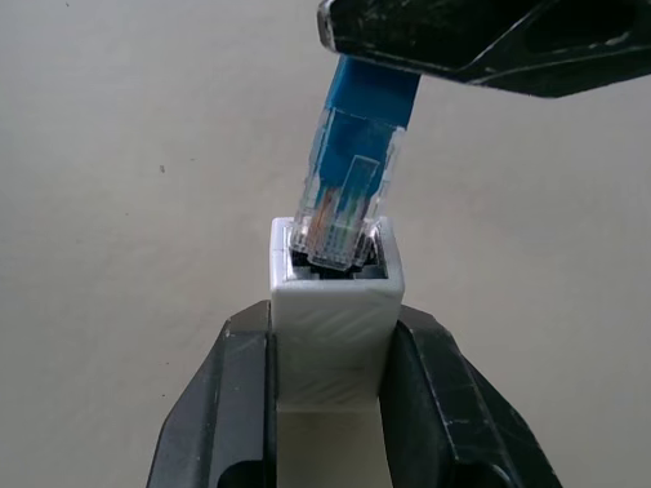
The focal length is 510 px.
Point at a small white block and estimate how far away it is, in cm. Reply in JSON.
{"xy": [331, 327], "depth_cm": 8.3}
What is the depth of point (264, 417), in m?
0.065
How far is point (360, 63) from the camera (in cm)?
7.3
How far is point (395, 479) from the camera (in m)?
0.079
